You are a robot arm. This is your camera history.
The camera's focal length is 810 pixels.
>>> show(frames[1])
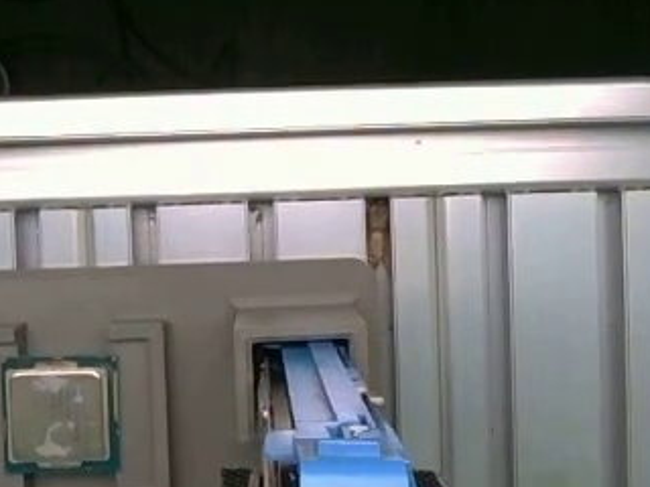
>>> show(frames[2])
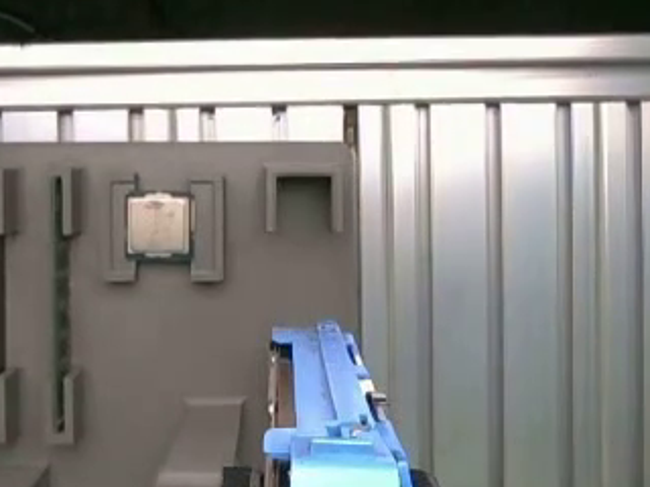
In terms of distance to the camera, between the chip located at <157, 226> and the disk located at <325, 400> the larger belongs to the chip.
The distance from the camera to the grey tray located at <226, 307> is 44.1cm.
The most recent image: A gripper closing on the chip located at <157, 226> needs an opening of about 3.4cm.
